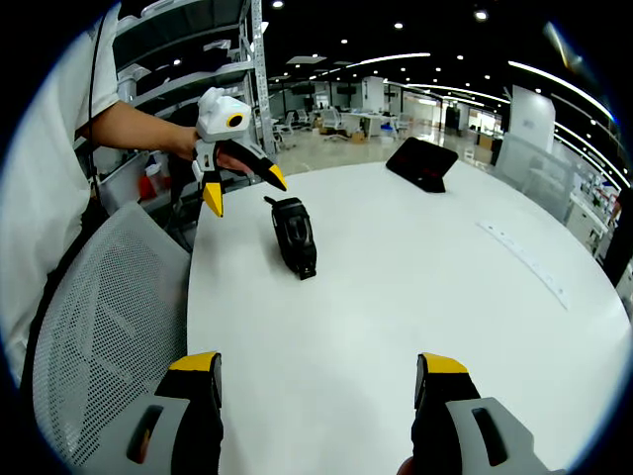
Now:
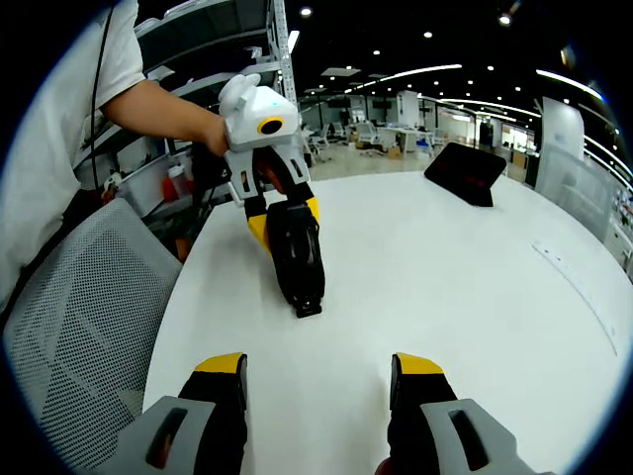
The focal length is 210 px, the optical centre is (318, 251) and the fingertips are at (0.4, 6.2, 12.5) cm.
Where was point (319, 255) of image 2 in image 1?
[312, 237]
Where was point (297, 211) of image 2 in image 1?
[297, 207]
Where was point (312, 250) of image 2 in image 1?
[308, 234]
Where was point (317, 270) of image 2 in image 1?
[313, 246]
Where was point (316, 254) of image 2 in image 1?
[310, 236]
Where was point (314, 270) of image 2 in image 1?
[311, 246]
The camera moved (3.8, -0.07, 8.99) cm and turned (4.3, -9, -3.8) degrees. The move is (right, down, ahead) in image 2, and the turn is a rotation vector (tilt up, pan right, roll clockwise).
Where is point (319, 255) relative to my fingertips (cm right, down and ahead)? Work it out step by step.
In image 1: (312, 237)
Lens distortion: small
Without the rotation = (312, 237) rotated by (-4.3, 9, 3.8) degrees = (346, 253)
Shift in x = 346 - 319 = 27 px
Pixels from centre = 346 - 318 = 28 px
Depth = (focal length * move right - pixels from centre * move ahead) / shift = (210 * 3.8 - 28 * 8.99) / 27 = (798 - 251.72) / 27 = 546.28 / 27 = 20.2 cm
Right of the camera = (x - centre x) * depth / focal length = (319 - 318) * 20.2 / 210 = 0.1 cm
Down from the camera = (y - centre y) * depth / focal length = (255 - 251) * 20.2 / 210 = 0.4 cm
From the fingertips = (right, down, depth) - fingertips = (0.1, 0.4, 20.2) - (0.4, 6.2, 12.5) = (-0.3, -5.8, 7.7) cm
Between the fingers? no
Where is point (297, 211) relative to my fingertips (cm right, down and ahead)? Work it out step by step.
In image 1: (297, 207)
Lens distortion: small
Without the rotation = (297, 207) rotated by (-4.3, 9, 3.8) degrees = (333, 223)
Shift in x = 333 - 297 = 36 px
Pixels from centre = 333 - 318 = 15 px
Depth = (focal length * move right - pixels from centre * move ahead) / shift = (210 * 3.8 - 15 * 8.99) / 36 = (798 - 134.85) / 36 = 663.15 / 36 = 18.4 cm
Right of the camera = (x - centre x) * depth / focal length = (297 - 318) * 18.4 / 210 = -1.8 cm
Down from the camera = (y - centre y) * depth / focal length = (211 - 251) * 18.4 / 210 = -3.5 cm
From the fingertips = (right, down, depth) - fingertips = (-1.8, -3.5, 18.4) - (0.4, 6.2, 12.5) = (-2.2, -9.7, 5.9) cm
Between the fingers? no
